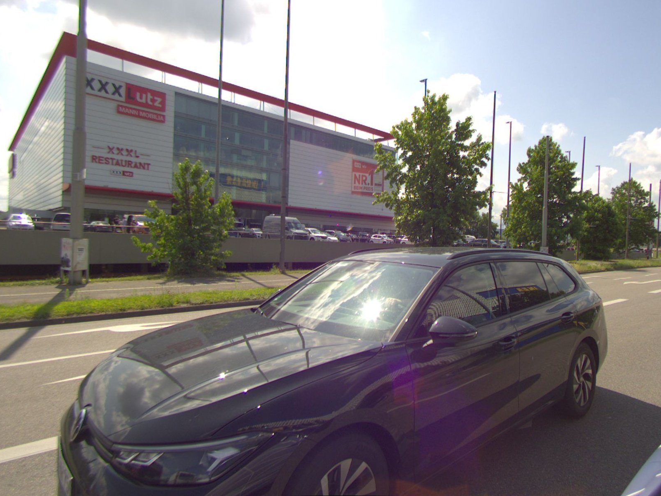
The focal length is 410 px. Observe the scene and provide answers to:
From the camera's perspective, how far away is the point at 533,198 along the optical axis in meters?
34.3

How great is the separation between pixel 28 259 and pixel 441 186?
19.7 meters

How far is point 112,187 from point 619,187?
240ft

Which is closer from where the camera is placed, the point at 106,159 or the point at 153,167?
the point at 106,159

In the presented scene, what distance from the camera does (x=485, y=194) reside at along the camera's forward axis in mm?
24572

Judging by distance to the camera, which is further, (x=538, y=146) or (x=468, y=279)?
(x=538, y=146)

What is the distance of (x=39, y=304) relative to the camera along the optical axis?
8.71 meters

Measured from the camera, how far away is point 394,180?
24.9 metres

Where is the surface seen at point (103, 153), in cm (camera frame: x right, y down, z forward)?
(-3506, -1404, 6447)

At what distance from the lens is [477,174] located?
2432 cm

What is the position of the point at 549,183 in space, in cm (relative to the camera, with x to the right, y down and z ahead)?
(1719, -482, 3152)

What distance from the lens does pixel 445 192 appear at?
2431 centimetres

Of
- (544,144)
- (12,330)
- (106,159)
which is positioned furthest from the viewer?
(106,159)

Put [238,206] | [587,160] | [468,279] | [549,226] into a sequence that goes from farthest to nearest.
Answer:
1. [238,206]
2. [587,160]
3. [549,226]
4. [468,279]

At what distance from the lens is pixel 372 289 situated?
4.08 meters

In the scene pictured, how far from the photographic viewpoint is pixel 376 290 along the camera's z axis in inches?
162

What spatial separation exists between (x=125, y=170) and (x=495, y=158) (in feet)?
194

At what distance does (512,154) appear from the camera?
42.2 metres

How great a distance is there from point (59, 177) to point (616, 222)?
72.8 metres

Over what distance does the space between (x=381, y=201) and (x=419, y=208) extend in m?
2.55

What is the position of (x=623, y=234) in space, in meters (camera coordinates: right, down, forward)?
(37.46, -1.69, 51.19)

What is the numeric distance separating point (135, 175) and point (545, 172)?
198 feet

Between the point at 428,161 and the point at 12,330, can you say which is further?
the point at 428,161
